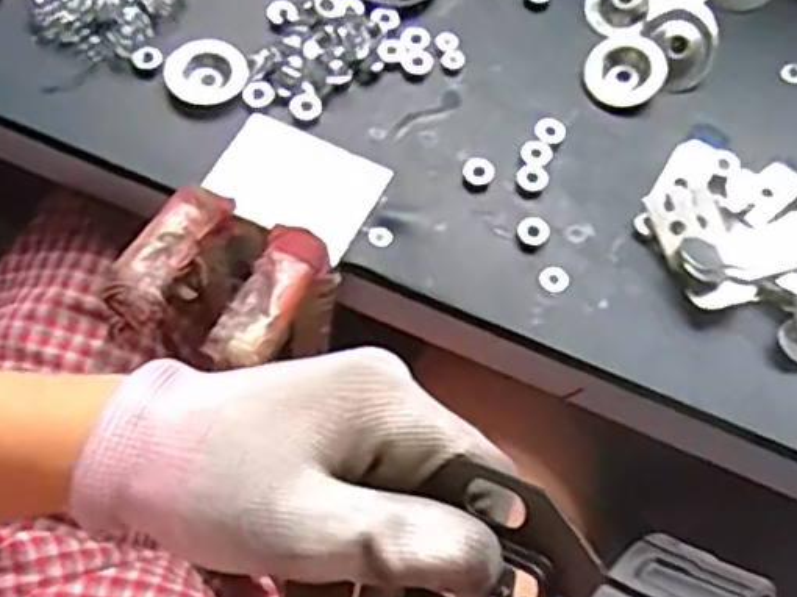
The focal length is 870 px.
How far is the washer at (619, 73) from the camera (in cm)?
43.6
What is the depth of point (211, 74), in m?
0.425
